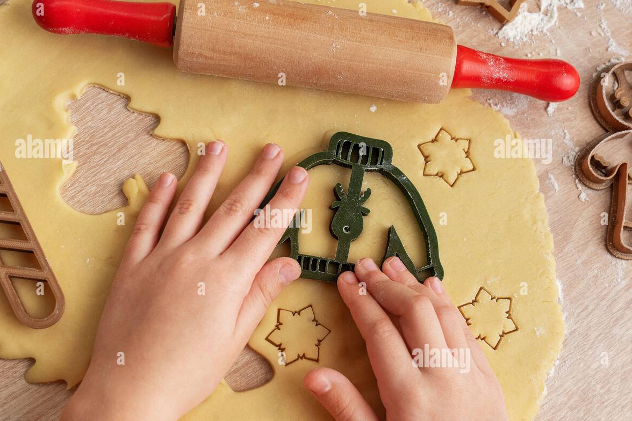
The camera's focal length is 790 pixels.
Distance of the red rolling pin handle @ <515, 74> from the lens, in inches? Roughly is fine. Approximately 16in.
